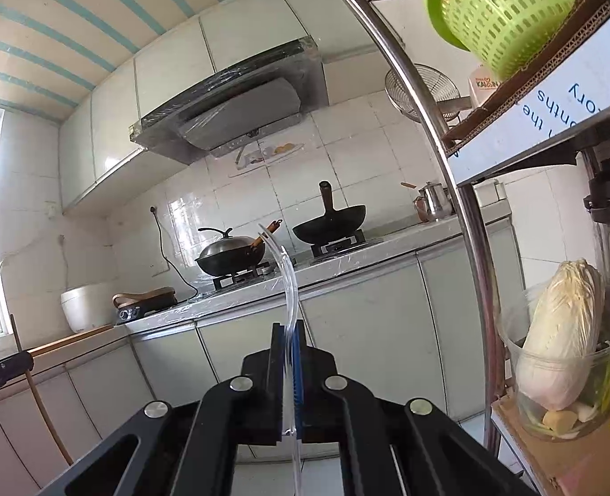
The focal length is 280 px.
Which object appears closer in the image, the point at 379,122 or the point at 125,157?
the point at 125,157

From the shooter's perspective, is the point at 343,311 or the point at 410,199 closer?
the point at 343,311

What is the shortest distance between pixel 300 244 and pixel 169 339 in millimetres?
791

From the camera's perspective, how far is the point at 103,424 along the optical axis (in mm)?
638

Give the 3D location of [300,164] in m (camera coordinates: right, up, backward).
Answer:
(-0.022, 0.440, -1.413)

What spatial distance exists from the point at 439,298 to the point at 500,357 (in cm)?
47.6

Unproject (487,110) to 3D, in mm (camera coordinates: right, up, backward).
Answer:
(177, 132, -196)

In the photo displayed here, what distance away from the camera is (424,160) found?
4.280ft

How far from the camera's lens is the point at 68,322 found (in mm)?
1033

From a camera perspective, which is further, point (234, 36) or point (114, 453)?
point (234, 36)

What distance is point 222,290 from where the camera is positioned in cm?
103.0

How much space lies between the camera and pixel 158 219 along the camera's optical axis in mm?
1554

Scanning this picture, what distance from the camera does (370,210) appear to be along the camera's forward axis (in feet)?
4.464

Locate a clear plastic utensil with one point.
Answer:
[290,285]

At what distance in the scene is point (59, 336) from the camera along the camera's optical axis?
97.0 cm

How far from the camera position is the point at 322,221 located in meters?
1.001

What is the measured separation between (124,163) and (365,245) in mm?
1212

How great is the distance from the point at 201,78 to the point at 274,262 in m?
0.998
